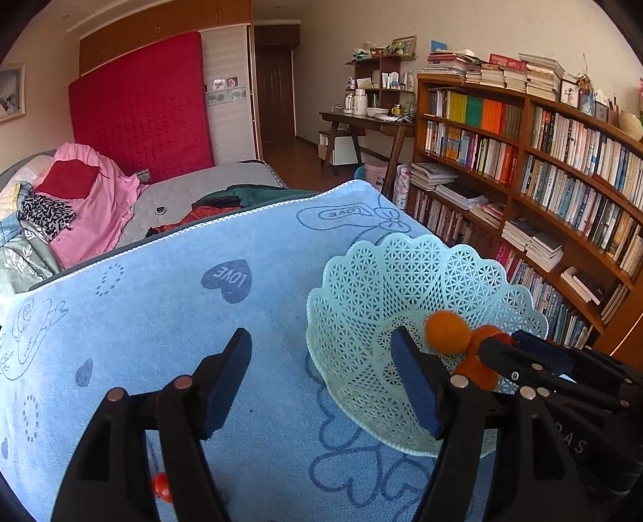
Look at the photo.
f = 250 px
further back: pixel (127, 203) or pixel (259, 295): pixel (127, 203)
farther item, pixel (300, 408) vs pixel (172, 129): pixel (172, 129)
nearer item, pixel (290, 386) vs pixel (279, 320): pixel (290, 386)
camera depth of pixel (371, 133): 2.433 m
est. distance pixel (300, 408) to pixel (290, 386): 0.022 m
